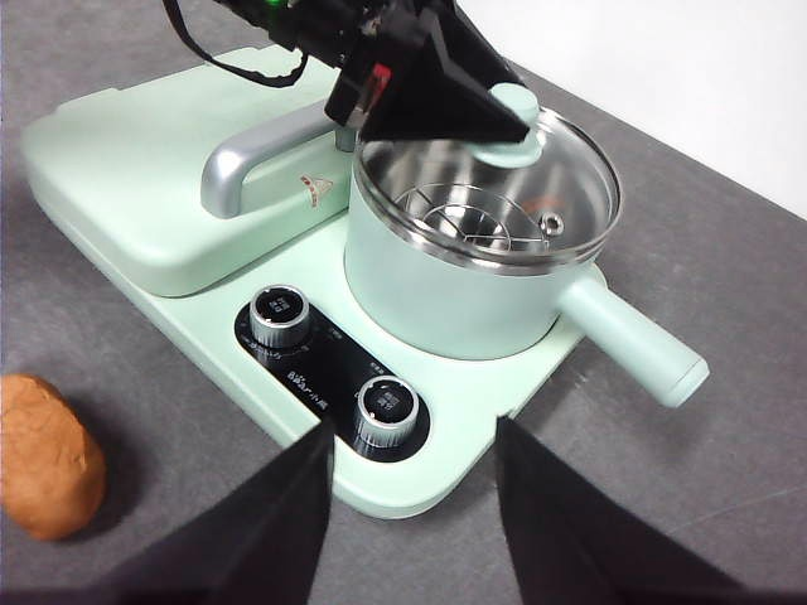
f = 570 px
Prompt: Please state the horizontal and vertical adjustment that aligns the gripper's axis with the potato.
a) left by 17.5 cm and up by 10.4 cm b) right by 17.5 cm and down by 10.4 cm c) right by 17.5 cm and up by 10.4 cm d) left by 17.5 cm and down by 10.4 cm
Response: d

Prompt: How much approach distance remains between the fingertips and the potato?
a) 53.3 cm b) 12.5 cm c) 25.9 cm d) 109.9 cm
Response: b

